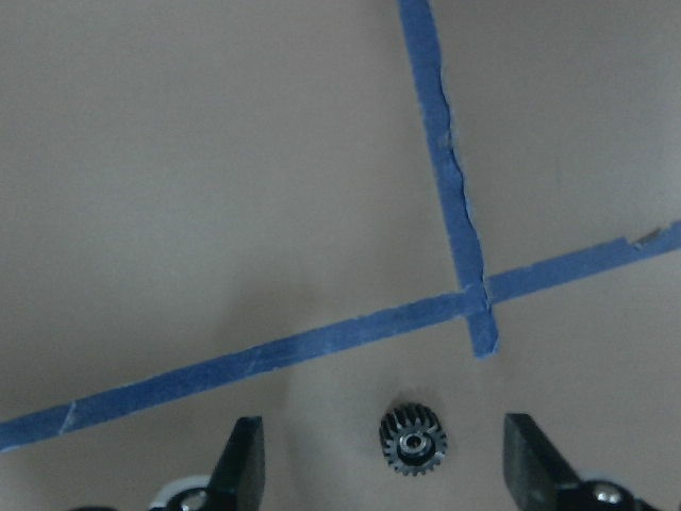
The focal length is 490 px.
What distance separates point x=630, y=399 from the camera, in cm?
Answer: 18.0 cm or so.
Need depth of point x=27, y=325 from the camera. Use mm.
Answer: It's about 154 mm away.
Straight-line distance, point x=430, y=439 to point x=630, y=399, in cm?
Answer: Best guess: 7.7 cm.
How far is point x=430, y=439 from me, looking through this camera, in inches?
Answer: It's roughly 6.6 in from the lens.
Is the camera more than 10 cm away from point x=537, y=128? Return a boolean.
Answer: true
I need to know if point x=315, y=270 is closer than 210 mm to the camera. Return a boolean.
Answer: true
